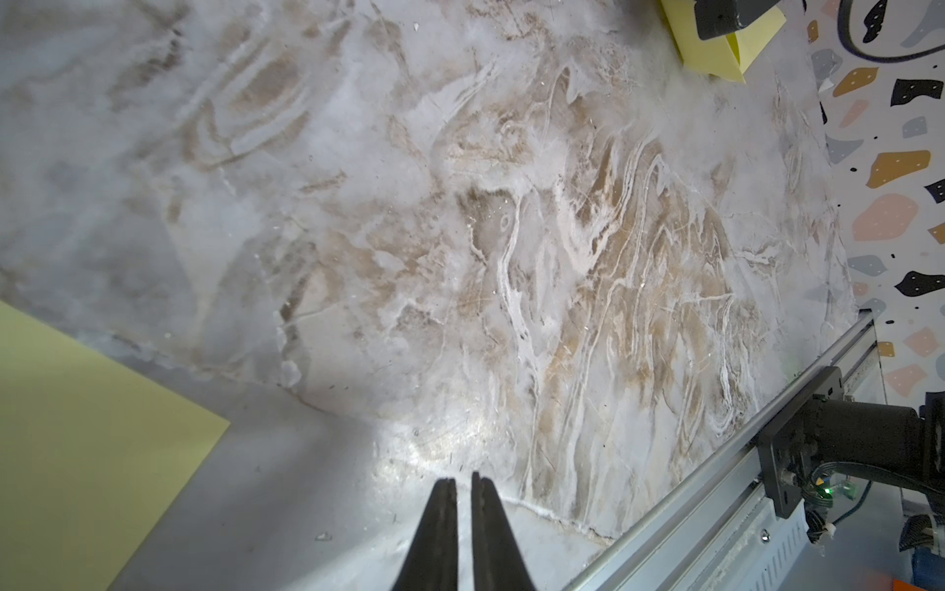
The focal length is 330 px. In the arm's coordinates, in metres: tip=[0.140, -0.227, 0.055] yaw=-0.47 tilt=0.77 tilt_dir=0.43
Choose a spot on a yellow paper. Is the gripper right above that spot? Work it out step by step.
Yellow paper: at (106, 442)
Spot straight below the gripper: (409, 447)
Offset right in the picture ≈ -0.090 m
Offset up in the picture ≈ 0.015 m
Picture right, in the arm's axes = (cos(yaw), sin(yaw)) = (cos(-0.47), sin(-0.47)) = (0.892, -0.453)
Picture up, in the arm's axes = (-sin(yaw), cos(yaw)) = (0.453, 0.892)
Move = offset right × picture right + offset up × picture up = -0.090 × (0.892, -0.453) + 0.015 × (0.453, 0.892) = (-0.073, 0.054) m
Target = tip + move = (0.140, -0.227) + (-0.073, 0.054) = (0.067, -0.173) m
Distance to move = √((-0.073)² + 0.054²) = 0.091 m
Lined up (within 0.02 m)? 0.091 ≥ 0.02, so no
